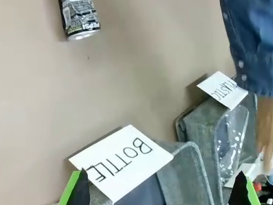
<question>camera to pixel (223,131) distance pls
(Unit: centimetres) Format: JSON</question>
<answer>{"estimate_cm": 68.9}</answer>
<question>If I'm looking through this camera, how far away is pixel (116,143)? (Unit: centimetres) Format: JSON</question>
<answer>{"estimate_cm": 40.4}</answer>
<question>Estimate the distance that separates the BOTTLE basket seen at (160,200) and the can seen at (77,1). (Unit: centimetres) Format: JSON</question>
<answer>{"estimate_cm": 40.4}</answer>
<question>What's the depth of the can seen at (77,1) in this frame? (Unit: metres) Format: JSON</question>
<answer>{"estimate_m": 0.351}</answer>
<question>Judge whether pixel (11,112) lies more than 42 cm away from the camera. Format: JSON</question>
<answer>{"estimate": false}</answer>
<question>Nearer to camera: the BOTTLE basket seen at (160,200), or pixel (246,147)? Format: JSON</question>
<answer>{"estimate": "BOTTLE basket seen at (160,200)"}</answer>
